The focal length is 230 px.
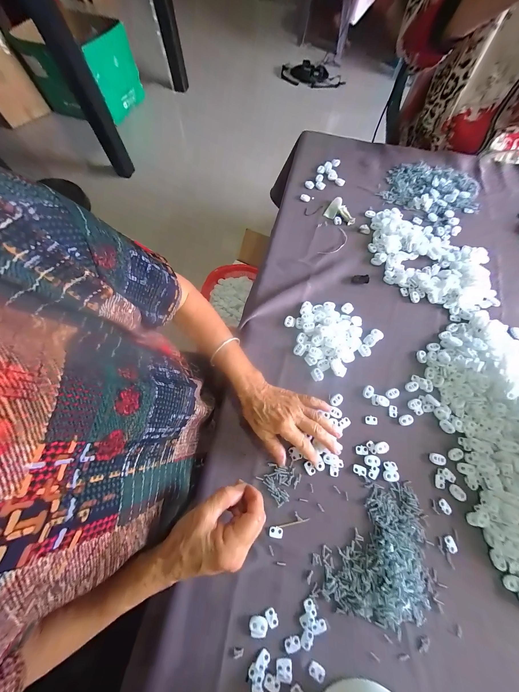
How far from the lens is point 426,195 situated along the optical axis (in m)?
0.511

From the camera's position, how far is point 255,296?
44.0 centimetres

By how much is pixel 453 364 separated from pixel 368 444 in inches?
7.80

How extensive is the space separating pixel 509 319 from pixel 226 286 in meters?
0.666

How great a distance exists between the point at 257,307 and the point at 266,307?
0.052 ft

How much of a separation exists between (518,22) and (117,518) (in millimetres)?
962

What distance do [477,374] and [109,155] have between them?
5.512ft

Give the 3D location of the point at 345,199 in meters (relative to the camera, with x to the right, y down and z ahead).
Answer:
(0.201, -0.344, 0.534)

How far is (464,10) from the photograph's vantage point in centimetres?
36.3

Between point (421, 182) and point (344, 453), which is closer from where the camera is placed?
point (344, 453)

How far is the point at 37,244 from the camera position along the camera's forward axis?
0.490 ft

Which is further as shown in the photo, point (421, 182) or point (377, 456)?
point (421, 182)

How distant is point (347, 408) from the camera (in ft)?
1.220

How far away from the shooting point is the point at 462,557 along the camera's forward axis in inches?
11.95

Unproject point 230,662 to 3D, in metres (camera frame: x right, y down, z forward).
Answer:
(-0.036, 0.386, 0.277)

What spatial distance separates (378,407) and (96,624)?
0.423 meters

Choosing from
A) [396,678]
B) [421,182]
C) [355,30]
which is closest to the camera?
[396,678]

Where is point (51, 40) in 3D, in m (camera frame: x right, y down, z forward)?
(-0.759, -1.116, 0.829)

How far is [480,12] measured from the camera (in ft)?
1.178

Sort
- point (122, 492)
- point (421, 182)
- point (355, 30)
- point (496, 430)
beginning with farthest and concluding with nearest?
1. point (355, 30)
2. point (421, 182)
3. point (496, 430)
4. point (122, 492)

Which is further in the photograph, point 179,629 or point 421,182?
point 421,182

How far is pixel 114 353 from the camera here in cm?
21.2

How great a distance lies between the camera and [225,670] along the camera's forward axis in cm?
27.5
